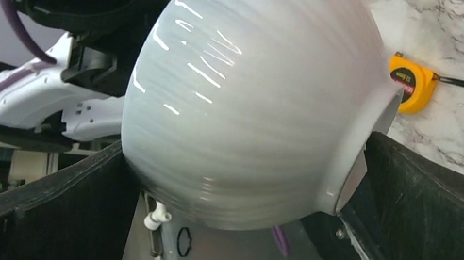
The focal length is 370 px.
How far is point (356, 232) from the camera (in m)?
0.429
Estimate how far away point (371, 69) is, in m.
0.125
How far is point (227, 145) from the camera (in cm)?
10.6
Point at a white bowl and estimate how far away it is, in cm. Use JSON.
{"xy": [260, 91], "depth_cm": 10.5}
